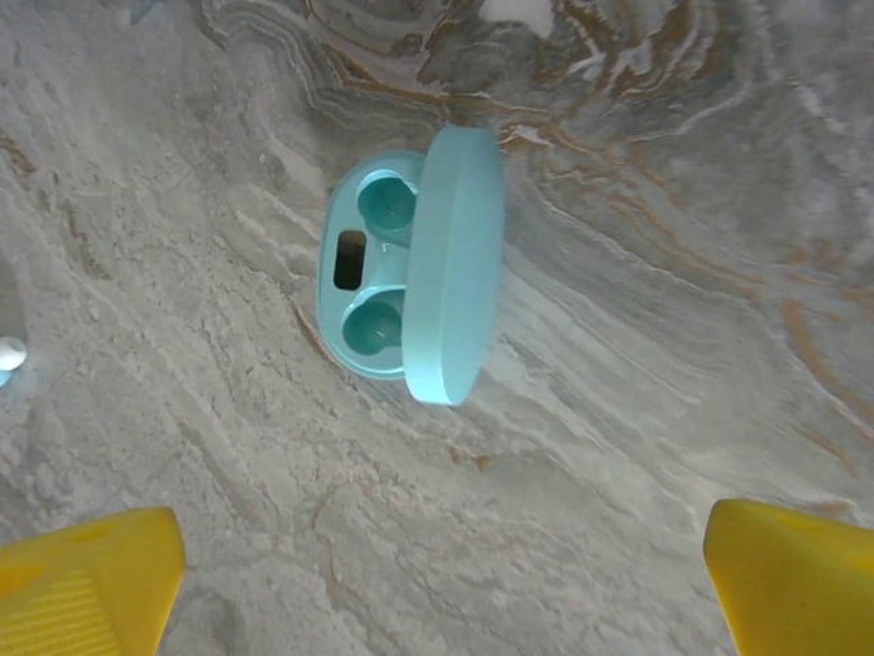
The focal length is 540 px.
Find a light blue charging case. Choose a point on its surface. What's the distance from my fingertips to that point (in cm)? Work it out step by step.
Where the fingertips would meet: pixel (444, 530), depth ≈ 9.3 cm
Light blue charging case: pixel (407, 280), depth ≈ 9.9 cm
Forward = object depth - fingertip depth = 9.9 - 9.3 = 0.6 cm
Right of the fingertips ≈ -0.7 cm
Down from the fingertips ≈ -4.4 cm
Total distance = sqrt(forward^2 + right^2 + down^2) = sqrt(0.6^2 + (-0.7)^2 + (-4.4)^2) = 4.5 cm
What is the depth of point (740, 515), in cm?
8.5
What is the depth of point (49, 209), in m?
0.196
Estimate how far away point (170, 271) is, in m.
0.180
